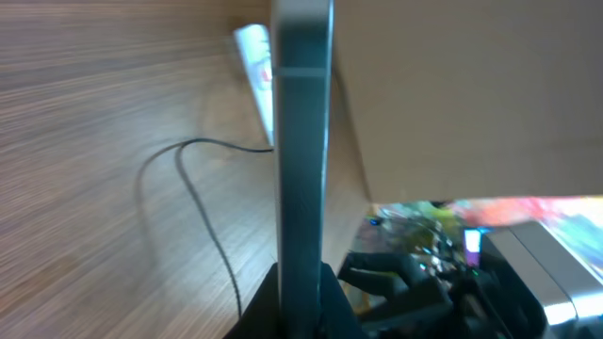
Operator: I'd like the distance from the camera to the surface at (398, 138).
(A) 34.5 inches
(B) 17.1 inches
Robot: A
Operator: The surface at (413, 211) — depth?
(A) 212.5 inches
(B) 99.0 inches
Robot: B
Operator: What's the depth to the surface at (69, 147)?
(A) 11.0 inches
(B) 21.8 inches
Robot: A
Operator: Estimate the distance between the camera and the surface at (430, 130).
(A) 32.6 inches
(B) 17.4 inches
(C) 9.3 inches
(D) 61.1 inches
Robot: A
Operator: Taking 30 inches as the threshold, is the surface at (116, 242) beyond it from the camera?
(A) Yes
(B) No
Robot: B
